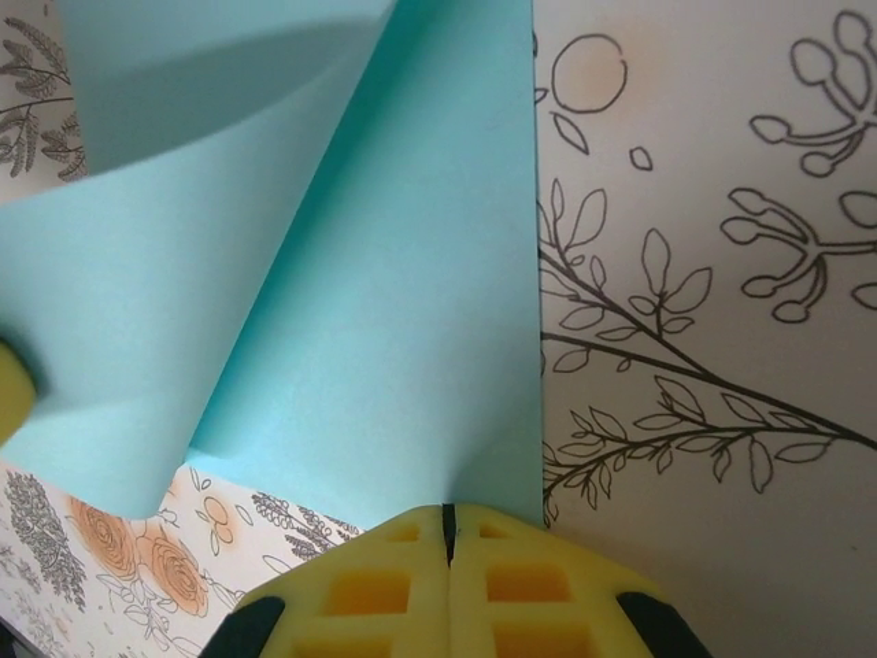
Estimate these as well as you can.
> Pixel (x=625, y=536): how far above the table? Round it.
0cm.
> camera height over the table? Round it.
7cm.
